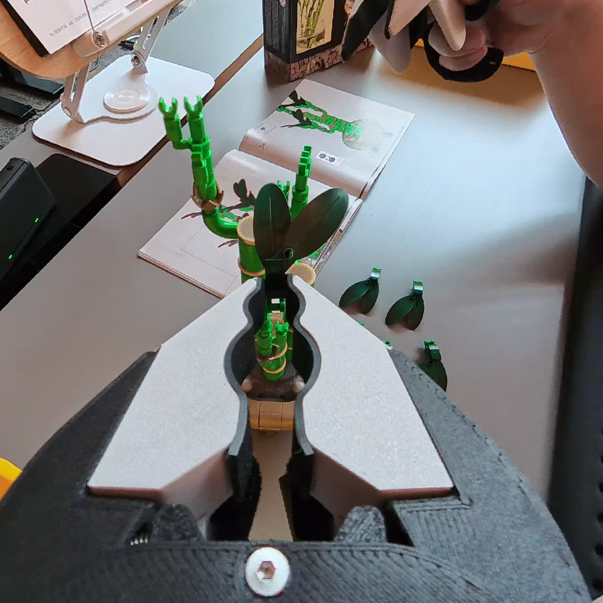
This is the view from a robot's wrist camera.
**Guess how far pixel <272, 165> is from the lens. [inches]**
Around 18.3 in.

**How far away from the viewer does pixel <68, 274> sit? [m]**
Around 0.364 m.

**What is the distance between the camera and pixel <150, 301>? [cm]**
Around 35.6 cm.

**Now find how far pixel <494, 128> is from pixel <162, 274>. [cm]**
Around 48.5 cm.

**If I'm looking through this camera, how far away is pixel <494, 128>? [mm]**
Around 537 mm.

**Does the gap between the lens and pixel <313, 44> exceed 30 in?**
No.

